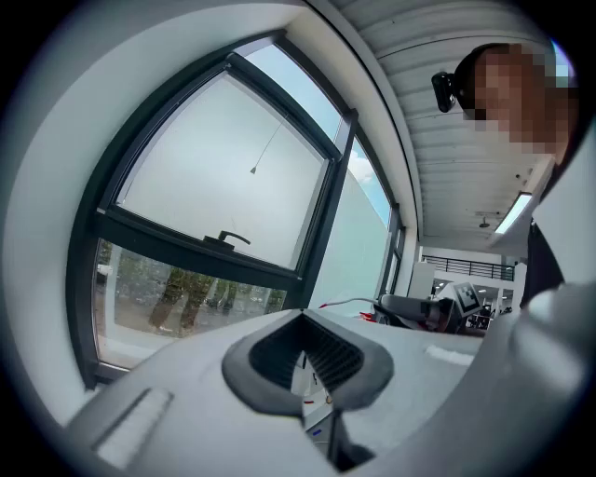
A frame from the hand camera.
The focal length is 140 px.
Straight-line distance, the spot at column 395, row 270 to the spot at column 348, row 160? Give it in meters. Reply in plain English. Straight-line distance, the spot at column 395, row 270 to the spot at column 348, row 160: 2.56 meters.
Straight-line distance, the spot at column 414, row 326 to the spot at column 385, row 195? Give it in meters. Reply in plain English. Straight-line distance, the spot at column 414, row 326 to the spot at column 385, row 195: 2.22 meters.
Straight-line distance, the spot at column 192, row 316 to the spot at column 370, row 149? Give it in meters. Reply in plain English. Straight-line distance, the spot at column 192, row 316 to the spot at column 370, row 149: 2.07 meters.
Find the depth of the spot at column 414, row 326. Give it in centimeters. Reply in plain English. The spot at column 414, row 326 is at a depth of 17 centimeters.
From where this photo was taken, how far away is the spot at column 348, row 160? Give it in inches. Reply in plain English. The camera sees the spot at column 348, row 160 at a depth of 35 inches.
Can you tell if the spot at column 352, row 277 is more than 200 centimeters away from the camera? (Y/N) N
